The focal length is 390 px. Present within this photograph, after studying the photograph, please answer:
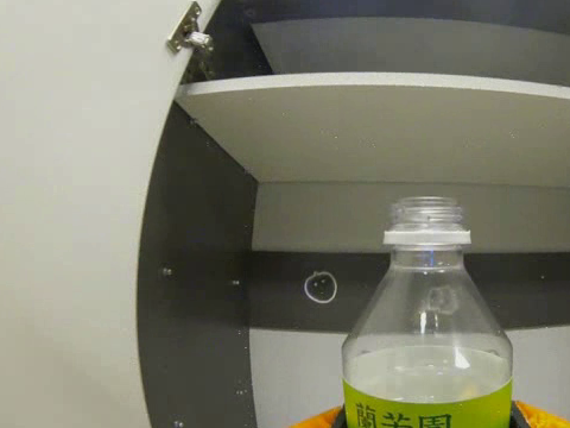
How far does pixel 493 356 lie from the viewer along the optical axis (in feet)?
0.308

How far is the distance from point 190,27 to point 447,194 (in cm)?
37.7

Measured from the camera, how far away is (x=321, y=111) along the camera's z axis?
33.6cm

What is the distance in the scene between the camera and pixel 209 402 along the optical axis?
0.343 meters

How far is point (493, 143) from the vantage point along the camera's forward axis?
1.134 feet

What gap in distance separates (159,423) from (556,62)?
24.99 inches

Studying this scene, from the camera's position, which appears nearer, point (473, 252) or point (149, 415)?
point (149, 415)

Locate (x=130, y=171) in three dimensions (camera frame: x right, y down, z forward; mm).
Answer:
(-114, -34, 257)

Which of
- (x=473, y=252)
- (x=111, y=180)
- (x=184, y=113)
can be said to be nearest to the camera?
(x=111, y=180)

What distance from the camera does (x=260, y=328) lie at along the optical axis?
0.470m

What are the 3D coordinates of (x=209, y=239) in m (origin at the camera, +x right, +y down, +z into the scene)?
(-0.080, 0.028, 0.392)

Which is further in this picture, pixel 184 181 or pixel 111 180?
pixel 184 181

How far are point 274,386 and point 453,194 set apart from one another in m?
0.368

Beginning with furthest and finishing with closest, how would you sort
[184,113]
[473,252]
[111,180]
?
[473,252]
[184,113]
[111,180]

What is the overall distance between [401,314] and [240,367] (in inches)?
15.06

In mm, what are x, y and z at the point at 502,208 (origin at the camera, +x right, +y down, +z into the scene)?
(278, -11, 431)

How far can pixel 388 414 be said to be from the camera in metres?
0.095

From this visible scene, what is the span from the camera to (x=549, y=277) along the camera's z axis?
1.277ft

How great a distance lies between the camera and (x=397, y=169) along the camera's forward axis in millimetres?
444

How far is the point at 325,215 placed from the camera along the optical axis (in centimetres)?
48.7

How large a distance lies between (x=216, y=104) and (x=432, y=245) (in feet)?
0.892

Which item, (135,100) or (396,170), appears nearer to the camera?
(135,100)

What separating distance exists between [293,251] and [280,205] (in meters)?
0.073
